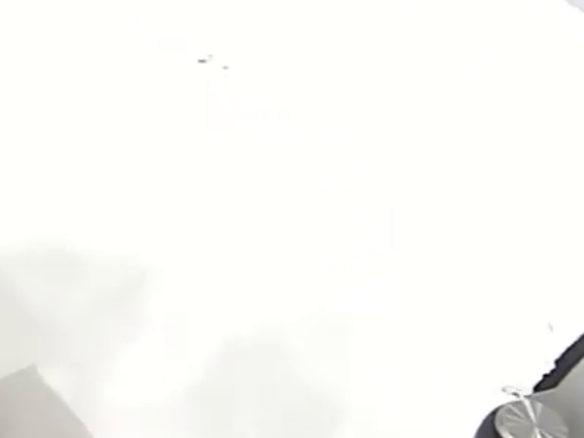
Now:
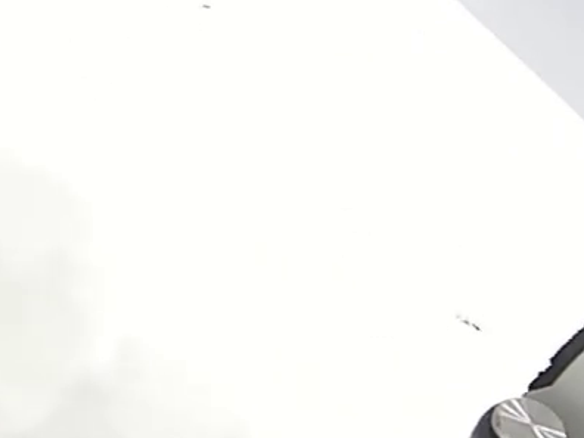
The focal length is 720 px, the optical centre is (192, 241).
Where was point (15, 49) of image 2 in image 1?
[12, 152]
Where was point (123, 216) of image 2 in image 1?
[119, 318]
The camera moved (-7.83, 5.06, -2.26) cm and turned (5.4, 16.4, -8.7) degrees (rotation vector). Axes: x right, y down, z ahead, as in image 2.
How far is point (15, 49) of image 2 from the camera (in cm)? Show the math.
In image 1: (12, 152)
Lens distortion: small
Corrected for the turn = (12, 152) rotated by (-5.4, -16.4, 8.7) degrees = (-214, 168)
Shift in x = -214 - 15 = -229 px
Pixels from centre = -214 - 192 = -406 px
Depth = (focal length · move right - pixels from centre · move ahead) / shift = (720 · (-7.83) - (-406) · (-2.26)) / (-229) = (-5637.6 - 917.56) / (-229) = -6555.16 / (-229) = 28.6 cm
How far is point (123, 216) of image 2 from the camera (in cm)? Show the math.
In image 1: (119, 318)
Lens distortion: small
Corrected for the turn = (119, 318) rotated by (-5.4, -16.4, 8.7) degrees = (-122, 367)
Shift in x = -122 - 123 = -245 px
Pixels from centre = -122 - 192 = -314 px
Depth = (focal length · move right - pixels from centre · move ahead) / shift = (720 · (-7.83) - (-314) · (-2.26)) / (-245) = (-5637.6 - 709.64) / (-245) = -6347.24 / (-245) = 25.9 cm
